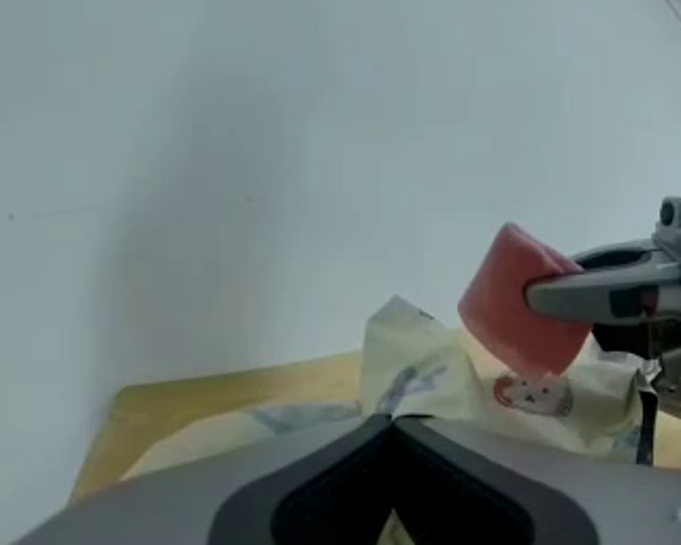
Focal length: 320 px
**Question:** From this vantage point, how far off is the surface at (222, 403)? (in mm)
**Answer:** About 401 mm.

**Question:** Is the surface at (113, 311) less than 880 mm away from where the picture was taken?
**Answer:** Yes.

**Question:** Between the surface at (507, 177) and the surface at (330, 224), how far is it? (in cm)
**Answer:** About 37.5 cm.

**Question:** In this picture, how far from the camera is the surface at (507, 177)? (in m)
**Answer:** About 0.567 m.

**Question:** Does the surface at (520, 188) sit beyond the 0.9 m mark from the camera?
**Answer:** No.

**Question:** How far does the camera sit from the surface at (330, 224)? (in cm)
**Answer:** About 47.9 cm.

